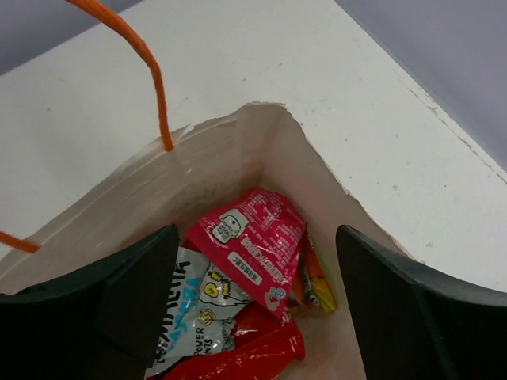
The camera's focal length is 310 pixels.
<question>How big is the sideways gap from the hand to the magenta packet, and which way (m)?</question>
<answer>left 0.003</answer>
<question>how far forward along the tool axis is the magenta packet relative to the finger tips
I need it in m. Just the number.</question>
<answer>0.042</answer>
